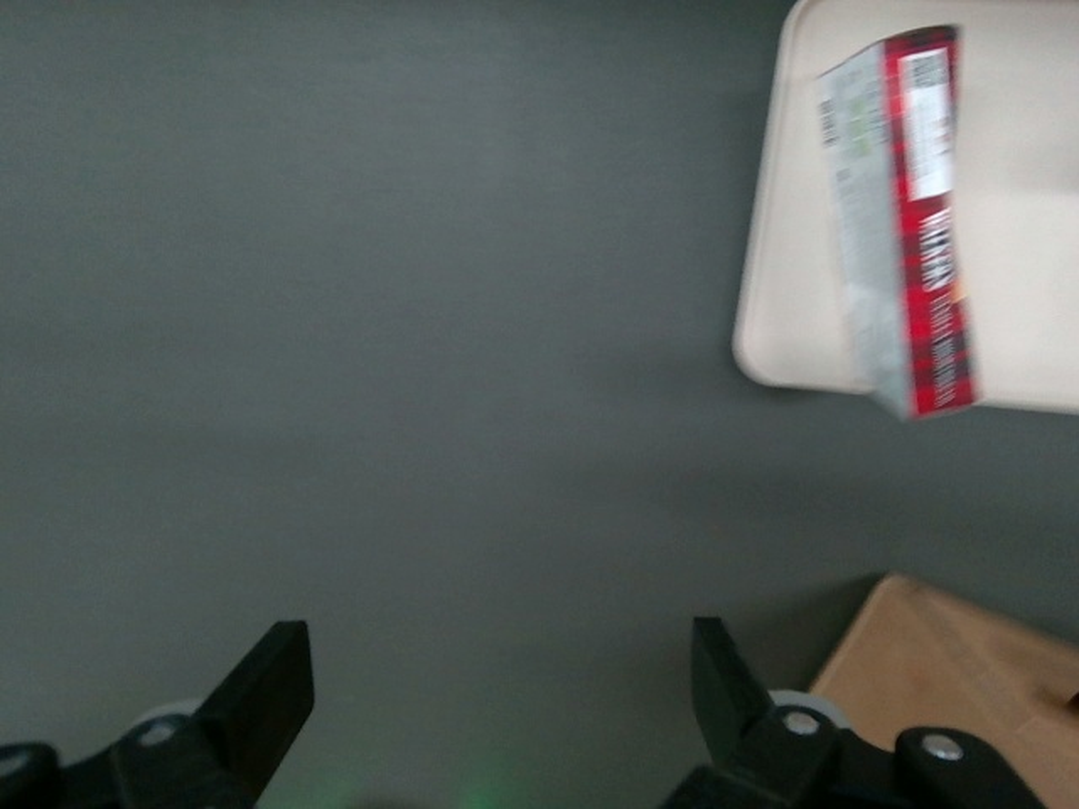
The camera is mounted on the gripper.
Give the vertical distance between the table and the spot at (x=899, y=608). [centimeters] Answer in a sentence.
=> Relative to the table, the height of the spot at (x=899, y=608) is 3.7 centimeters.
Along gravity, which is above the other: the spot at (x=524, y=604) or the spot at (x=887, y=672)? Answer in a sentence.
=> The one that's higher is the spot at (x=887, y=672).
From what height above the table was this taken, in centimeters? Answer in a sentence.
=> The lens's height over the table is 49.5 centimeters.
